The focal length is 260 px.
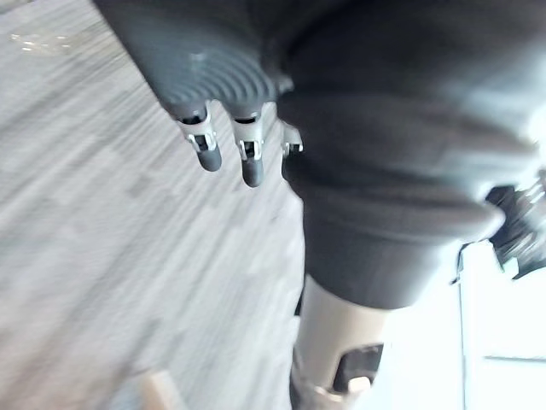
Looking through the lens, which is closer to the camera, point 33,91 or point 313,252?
point 313,252

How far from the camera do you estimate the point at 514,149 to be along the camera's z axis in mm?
59

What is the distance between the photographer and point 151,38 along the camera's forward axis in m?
0.069

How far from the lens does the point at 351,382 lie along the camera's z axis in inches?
4.29

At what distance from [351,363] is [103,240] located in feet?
2.168

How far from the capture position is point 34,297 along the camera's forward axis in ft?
1.548

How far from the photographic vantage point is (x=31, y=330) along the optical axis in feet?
1.498

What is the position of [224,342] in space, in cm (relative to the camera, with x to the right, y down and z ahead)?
(-17.9, 40.6, 81.5)

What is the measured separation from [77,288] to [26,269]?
0.094 metres

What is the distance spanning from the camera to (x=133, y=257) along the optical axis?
64.3 centimetres

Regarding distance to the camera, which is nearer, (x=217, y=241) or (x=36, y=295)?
(x=36, y=295)

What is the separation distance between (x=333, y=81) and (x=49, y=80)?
0.813m

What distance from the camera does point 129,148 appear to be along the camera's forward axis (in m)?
0.705

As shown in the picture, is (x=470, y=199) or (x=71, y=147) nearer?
(x=470, y=199)

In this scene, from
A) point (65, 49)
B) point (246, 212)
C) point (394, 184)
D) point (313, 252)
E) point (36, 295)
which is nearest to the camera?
point (394, 184)

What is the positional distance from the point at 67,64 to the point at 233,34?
0.828 m

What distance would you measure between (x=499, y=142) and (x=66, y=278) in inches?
27.05

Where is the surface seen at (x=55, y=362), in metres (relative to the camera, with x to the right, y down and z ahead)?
(-0.421, 0.277, 0.473)

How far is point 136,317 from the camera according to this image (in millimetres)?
613

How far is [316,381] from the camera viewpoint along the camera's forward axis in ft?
0.372

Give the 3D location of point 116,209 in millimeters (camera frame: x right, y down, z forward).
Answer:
(-411, -10, 639)

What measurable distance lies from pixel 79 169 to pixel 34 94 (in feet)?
0.593

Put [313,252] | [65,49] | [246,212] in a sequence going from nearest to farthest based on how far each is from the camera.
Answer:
[313,252], [65,49], [246,212]
